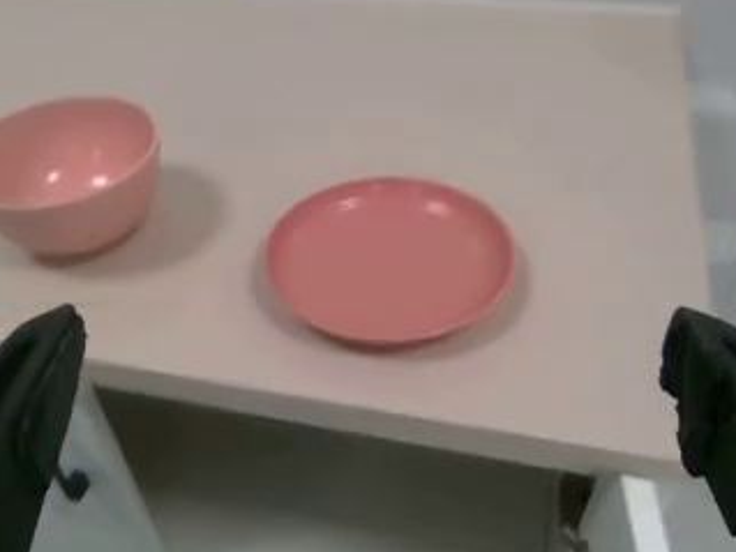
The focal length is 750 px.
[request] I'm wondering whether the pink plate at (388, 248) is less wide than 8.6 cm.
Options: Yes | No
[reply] No
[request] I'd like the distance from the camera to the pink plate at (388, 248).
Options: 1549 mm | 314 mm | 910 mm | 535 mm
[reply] 535 mm
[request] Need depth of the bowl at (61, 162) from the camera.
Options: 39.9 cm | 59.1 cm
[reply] 59.1 cm
